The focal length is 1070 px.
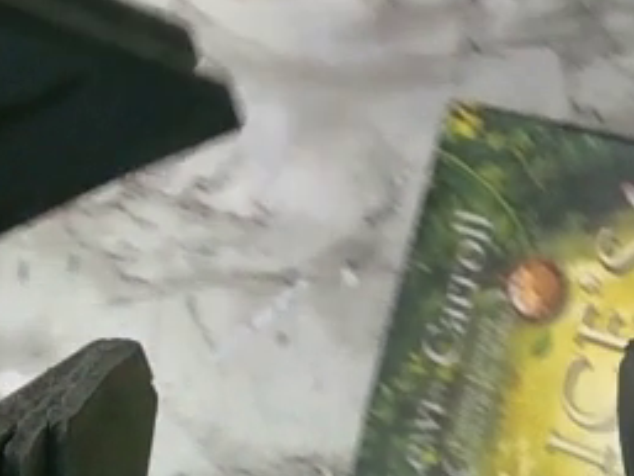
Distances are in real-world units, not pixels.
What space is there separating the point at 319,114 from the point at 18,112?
22.1cm

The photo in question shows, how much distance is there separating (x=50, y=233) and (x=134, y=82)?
0.290 meters

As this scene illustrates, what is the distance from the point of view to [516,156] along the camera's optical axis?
0.947ft

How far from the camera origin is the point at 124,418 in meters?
0.138

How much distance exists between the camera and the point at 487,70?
40.1cm

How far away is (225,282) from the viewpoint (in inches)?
17.87

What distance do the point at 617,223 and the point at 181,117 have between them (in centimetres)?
11.4

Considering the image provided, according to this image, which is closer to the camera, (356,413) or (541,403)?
(541,403)

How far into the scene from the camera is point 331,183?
1.416ft

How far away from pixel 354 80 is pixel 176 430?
0.164m

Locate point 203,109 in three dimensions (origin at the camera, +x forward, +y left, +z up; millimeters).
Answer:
(239, 24, 28)

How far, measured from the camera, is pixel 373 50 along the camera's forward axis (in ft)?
1.404

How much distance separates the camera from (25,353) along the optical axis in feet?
1.670

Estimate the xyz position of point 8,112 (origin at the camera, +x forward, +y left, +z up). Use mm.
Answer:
(226, 63, 26)

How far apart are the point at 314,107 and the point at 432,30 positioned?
0.059 meters

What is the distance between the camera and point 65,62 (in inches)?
8.95

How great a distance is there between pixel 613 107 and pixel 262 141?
150mm

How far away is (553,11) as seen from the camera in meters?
0.389

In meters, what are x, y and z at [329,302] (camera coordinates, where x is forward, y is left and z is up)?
(0.427, -0.006, -0.025)
